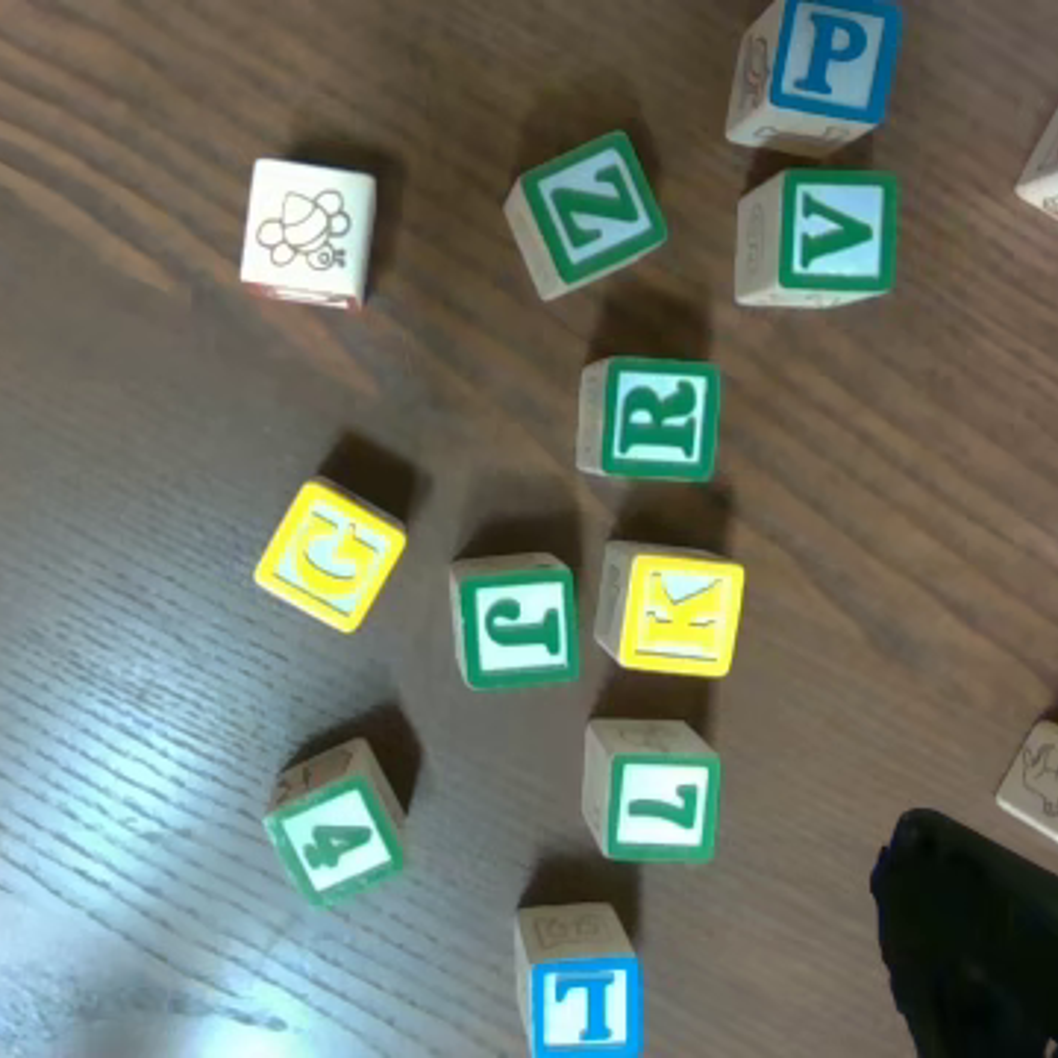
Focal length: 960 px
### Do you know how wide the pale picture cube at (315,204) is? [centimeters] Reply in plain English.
I'd say 3.1 centimetres.

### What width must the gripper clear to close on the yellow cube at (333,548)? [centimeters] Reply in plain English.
3.0 centimetres or so.

